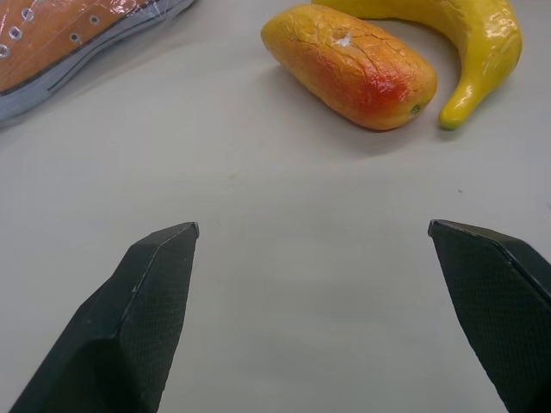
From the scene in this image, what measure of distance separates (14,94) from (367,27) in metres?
0.325

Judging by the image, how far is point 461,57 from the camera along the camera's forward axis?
0.618 feet

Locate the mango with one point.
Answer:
[353,64]

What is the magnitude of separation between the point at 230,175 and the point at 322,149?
5.6 cm

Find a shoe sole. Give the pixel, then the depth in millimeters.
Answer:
(80, 64), 314 millimeters

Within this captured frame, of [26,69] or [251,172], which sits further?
[26,69]

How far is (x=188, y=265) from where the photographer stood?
93 millimetres

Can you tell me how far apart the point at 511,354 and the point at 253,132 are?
17.8 cm

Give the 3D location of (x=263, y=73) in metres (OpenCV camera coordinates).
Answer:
(-0.008, -0.097, 0.245)

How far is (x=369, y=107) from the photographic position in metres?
0.177

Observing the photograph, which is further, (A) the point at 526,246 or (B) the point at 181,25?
(B) the point at 181,25

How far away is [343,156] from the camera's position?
0.186 m

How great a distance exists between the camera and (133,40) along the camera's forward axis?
33.5 centimetres

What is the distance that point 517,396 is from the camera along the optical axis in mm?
65

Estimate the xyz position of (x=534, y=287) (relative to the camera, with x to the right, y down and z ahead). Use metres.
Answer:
(0.047, 0.015, 0.062)

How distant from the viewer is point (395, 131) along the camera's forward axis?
7.34 inches

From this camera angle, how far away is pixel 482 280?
76 millimetres

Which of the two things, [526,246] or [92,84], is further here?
[92,84]

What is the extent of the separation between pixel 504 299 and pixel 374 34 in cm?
15.7
